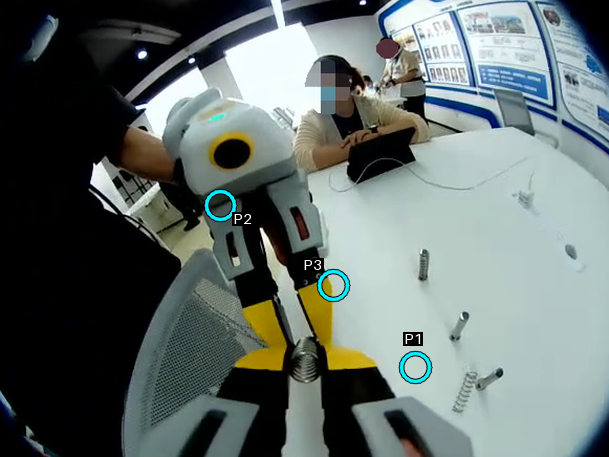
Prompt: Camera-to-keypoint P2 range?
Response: 15.7 cm

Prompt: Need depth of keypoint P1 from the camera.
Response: 20.6 cm

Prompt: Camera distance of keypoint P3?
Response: 36.1 cm

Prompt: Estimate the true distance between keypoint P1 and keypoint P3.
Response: 19.2 cm

